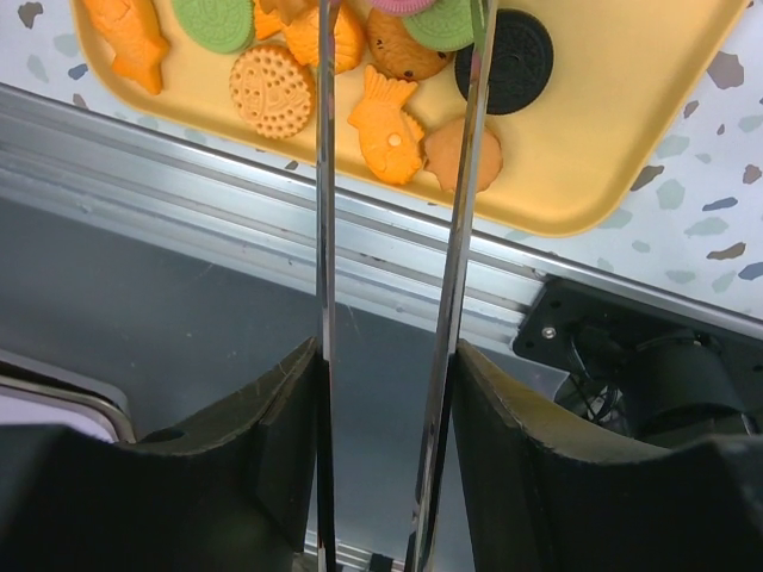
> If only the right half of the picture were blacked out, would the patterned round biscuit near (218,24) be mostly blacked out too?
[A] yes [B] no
[B]
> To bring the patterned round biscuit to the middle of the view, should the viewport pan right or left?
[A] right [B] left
[B]
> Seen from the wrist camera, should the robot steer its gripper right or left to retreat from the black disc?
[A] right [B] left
[B]
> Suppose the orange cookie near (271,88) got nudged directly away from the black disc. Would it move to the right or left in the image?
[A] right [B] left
[B]
